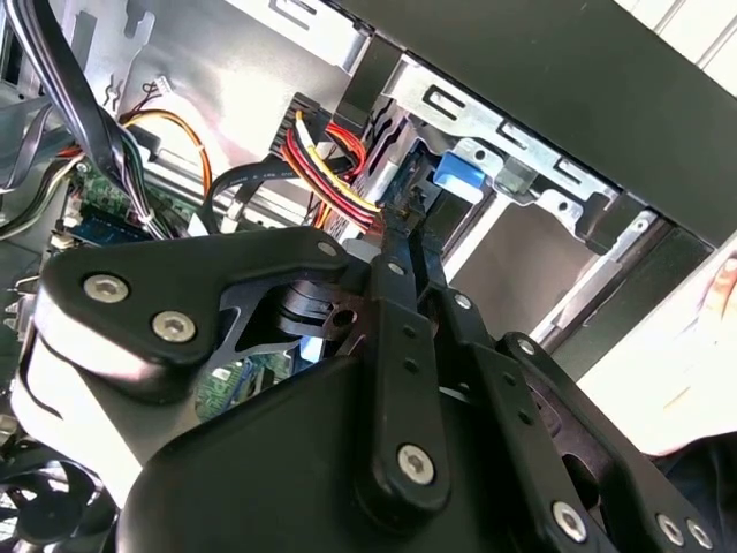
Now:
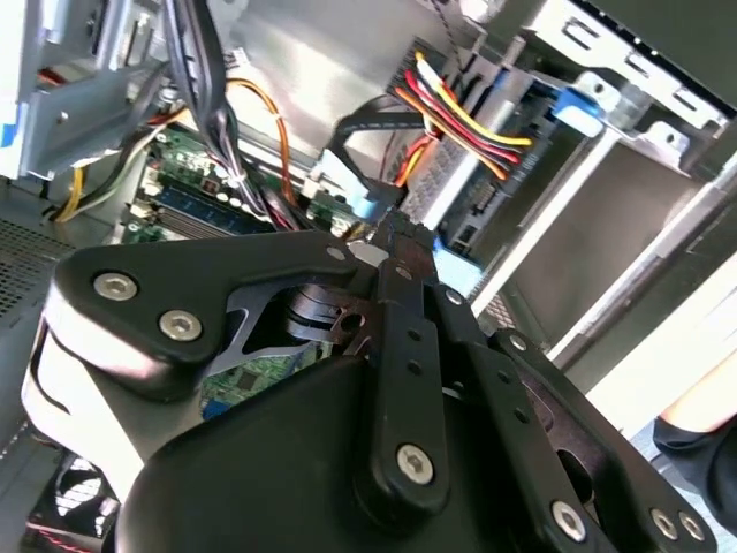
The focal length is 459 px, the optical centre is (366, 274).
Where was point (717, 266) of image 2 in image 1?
[617, 339]
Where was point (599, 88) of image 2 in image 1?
[480, 154]
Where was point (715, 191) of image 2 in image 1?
[611, 262]
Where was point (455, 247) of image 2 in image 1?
hidden
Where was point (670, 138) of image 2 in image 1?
[563, 206]
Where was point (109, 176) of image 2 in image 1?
[30, 205]
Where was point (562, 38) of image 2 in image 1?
[425, 107]
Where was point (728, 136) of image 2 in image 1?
[618, 208]
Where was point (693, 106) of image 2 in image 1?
[577, 179]
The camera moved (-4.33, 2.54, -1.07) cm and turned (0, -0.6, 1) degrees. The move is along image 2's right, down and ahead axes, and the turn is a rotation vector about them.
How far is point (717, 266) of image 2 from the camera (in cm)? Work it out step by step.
In image 1: (617, 339)
Lens distortion: small
Without the rotation = (617, 339) rotated by (0, 0.6, -1) degrees = (624, 335)
Shift in x = 624 − 717 = -93 px
Pixels from centre = 624 − 366 = 258 px
Depth = (focal length × move right − pixels from centre × move ahead) ÷ shift = (459 × (-4.33) − 258 × (-1.07)) ÷ (-93) = (-1987.47 − (-276.06)) ÷ (-93) = -1711.41 ÷ (-93) = 18.4 cm
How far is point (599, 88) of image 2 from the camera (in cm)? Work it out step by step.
In image 1: (480, 154)
Lens distortion: small
Without the rotation = (480, 154) rotated by (0, 0.6, -1) degrees = (483, 152)
Shift in x = 483 − 599 = -116 px
Pixels from centre = 483 − 366 = 117 px
Depth = (focal length × move right − pixels from centre × move ahead) ÷ shift = (459 × (-4.33) − 117 × (-1.07)) ÷ (-116) = (-1987.47 − (-125.19)) ÷ (-116) = -1862.28 ÷ (-116) = 16.1 cm
